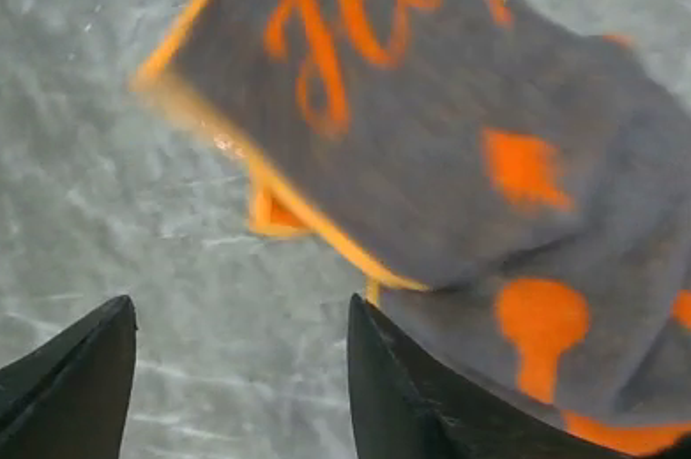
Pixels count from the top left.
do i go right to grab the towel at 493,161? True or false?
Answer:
true
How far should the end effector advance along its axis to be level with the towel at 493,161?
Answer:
Around 119 millimetres forward.
